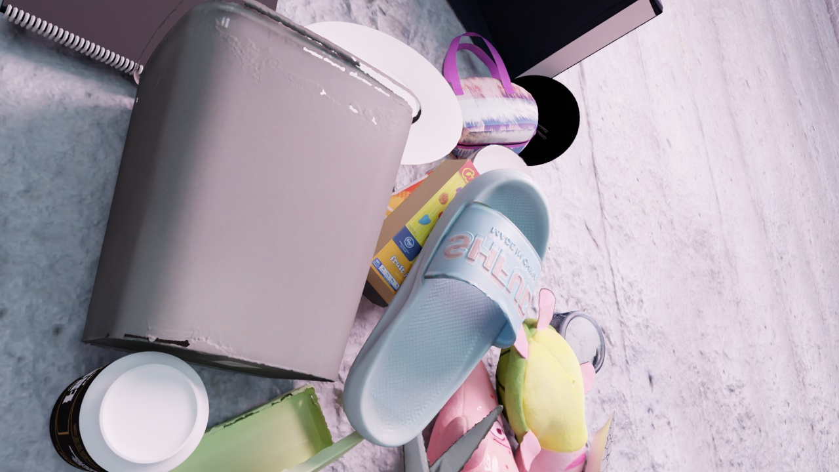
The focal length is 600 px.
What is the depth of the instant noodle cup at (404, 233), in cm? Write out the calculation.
Endpoints: (450, 162), (369, 299)
Physical span ≈ 16.0 cm
Apparent span = √((450 − 369)² + (299 − 162)²) = 159 px
Depth = focal length × physical span ÷ apparent span = 600 × 16.0 ÷ 159 = 60.4 cm
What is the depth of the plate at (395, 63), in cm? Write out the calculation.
Endpoints: (343, 21), (438, 160)
Physical span ≈ 18.2 cm
Apparent span = √((438 − 343)² + (160 − 21)²) = 168 px
Depth = focal length × physical span ÷ apparent span = 600 × 18.2 ÷ 168 = 65.0 cm
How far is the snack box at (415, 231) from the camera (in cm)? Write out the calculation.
Endpoints: (464, 159), (367, 299)
Physical span ≈ 14.8 cm
Apparent span = √((464 − 367)² + (299 − 159)²) = 170 px
Depth = focal length × physical span ÷ apparent span = 600 × 14.8 ÷ 170 = 52.2 cm
